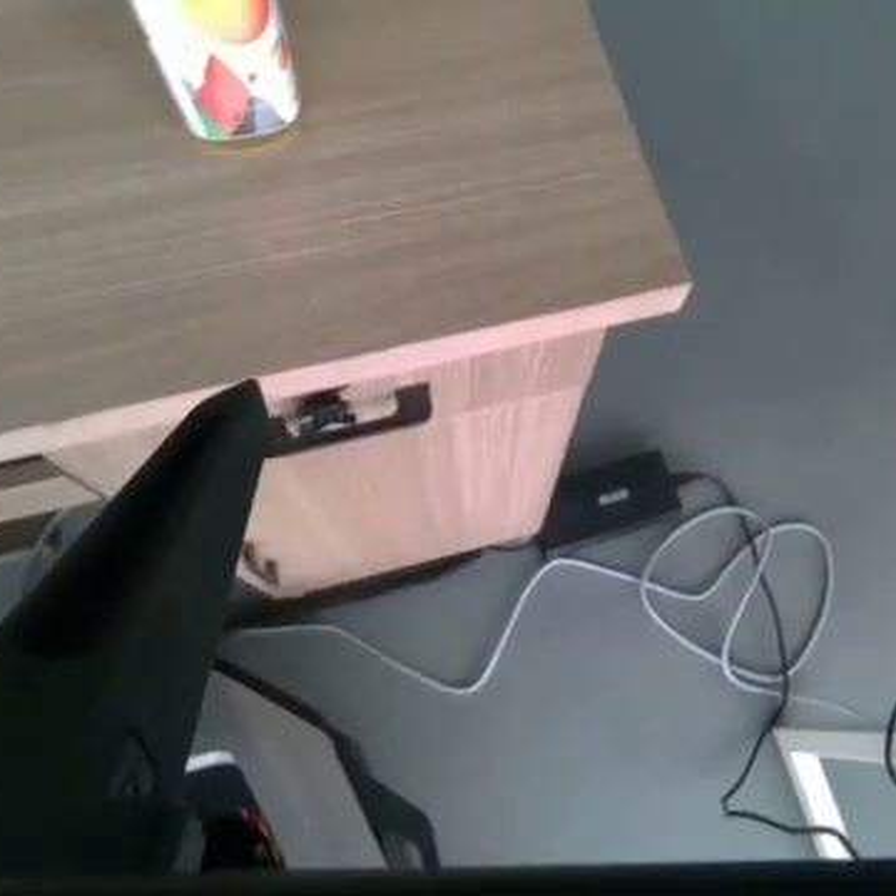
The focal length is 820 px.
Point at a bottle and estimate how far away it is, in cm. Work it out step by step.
Position in the image: (222, 60)
Endpoints: (163, 75), (290, 50)
Span in the image = √((290 − 163)² + (75 − 50)²) = 129 px
Actual span ≈ 6.2 cm
Distance = focal length × actual span ÷ span in the image = 820 × 6.2 ÷ 129 = 39.4 cm
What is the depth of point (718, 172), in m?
1.348
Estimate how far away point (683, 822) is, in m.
1.032
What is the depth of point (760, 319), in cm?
126.4
